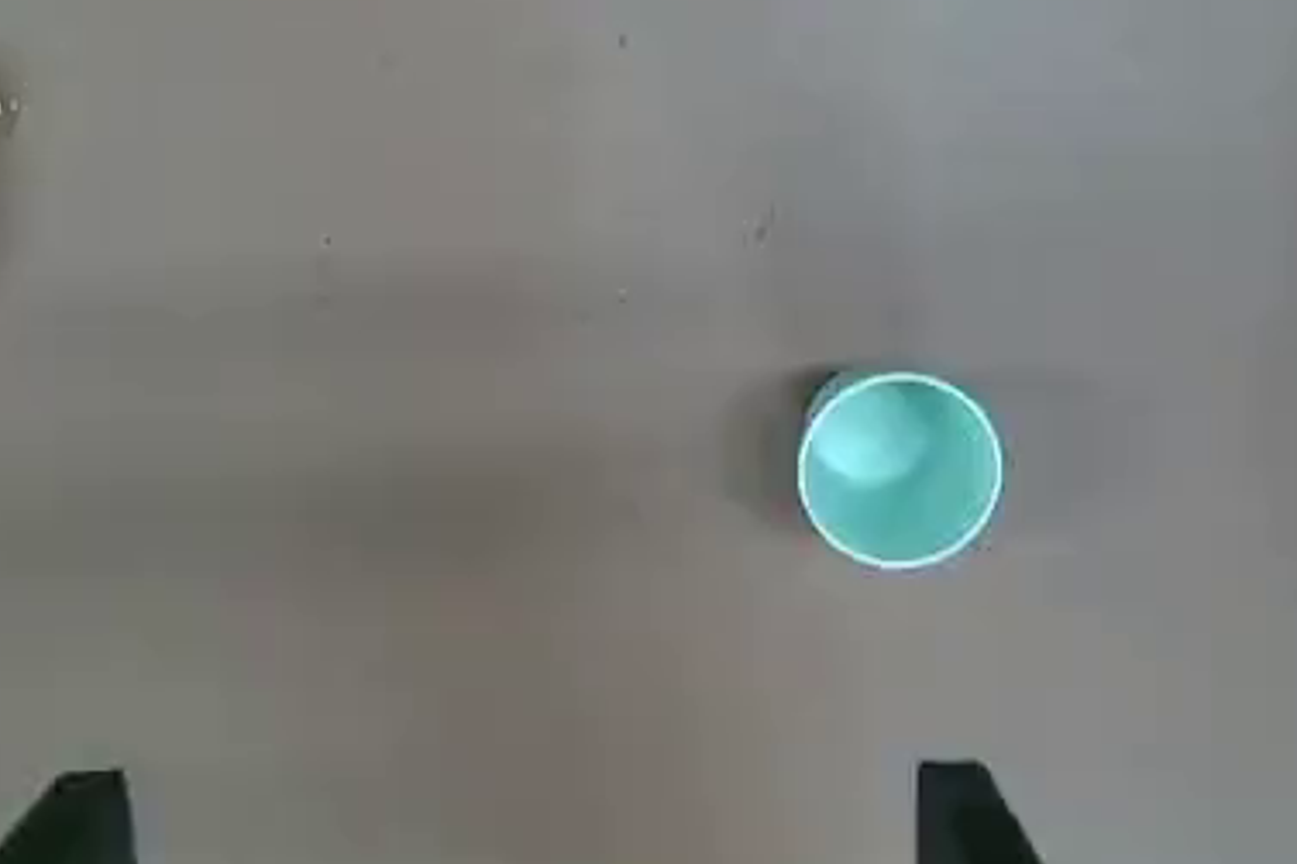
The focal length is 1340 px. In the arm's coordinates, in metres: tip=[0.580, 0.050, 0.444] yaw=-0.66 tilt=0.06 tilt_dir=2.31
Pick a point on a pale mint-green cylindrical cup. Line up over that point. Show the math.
Pale mint-green cylindrical cup: pixel (899, 459)
Going straight down, the gripper lands at: (657, 326)
Error right in the picture ≈ 0.104 m
Error up in the picture ≈ -0.055 m
Picture right, in the arm's axes = (cos(yaw), sin(yaw)) = (cos(-0.66), sin(-0.66)) = (0.790, -0.613)
Picture up, in the arm's axes = (-sin(yaw), cos(yaw)) = (0.613, 0.790)
Move = error right × picture right + error up × picture up = 0.104 × (0.790, -0.613) + (-0.055) × (0.613, 0.790) = (0.048, -0.107) m
Goal = tip + move = (0.580, 0.050) + (0.048, -0.107) = (0.628, -0.057) m
Length of the move = √(0.048² + (-0.107)²) = 0.117 m
Lined up already (within 0.02 m)? 0.117 ≥ 0.02, so no
